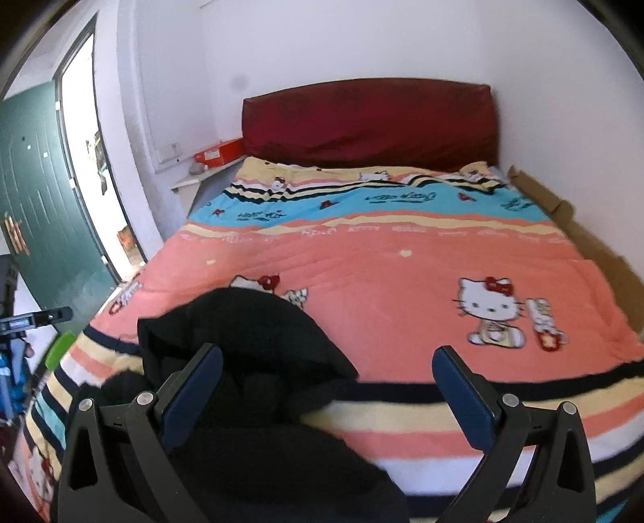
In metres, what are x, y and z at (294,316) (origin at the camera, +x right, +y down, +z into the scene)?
(-0.052, 0.071, 0.397)

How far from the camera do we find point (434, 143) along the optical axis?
1087mm

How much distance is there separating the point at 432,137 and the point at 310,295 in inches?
43.37

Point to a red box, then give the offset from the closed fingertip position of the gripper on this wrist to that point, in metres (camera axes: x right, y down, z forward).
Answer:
(217, 155), offset (-0.620, -0.704, 1.076)

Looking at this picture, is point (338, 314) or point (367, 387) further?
point (338, 314)

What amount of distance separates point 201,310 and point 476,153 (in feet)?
4.673

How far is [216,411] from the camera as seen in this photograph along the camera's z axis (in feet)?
0.888

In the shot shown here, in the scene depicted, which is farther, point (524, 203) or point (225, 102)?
point (225, 102)

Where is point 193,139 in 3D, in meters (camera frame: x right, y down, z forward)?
(-0.820, -0.818, 1.208)

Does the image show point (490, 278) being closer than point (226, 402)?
No

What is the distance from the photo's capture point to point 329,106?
3.628 feet

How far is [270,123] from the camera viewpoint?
3.972ft

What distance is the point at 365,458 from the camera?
0.247 meters

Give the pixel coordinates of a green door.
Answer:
(44,209)

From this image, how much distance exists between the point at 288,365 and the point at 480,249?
1.839 feet

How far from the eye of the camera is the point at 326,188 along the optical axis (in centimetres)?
105.7

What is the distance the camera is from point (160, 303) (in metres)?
0.535

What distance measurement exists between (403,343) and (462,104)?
4.235 ft

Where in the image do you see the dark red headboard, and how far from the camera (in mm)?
(370, 121), 1105 mm

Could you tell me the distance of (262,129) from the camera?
1.236 metres
